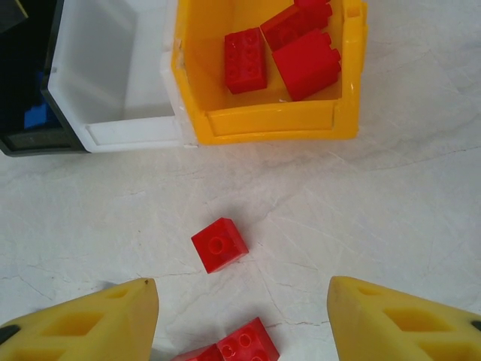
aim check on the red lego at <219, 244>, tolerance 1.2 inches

No.

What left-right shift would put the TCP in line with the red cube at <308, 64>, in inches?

Right by 2.0 inches.

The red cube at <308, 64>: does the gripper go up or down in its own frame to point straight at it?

Up.

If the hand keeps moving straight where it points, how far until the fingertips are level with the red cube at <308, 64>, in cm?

16.4 centimeters.

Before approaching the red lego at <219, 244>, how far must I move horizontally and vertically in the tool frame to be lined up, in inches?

Left by 0.6 inches, then down by 2.8 inches.

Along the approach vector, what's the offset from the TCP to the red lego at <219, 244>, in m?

0.114 meters.

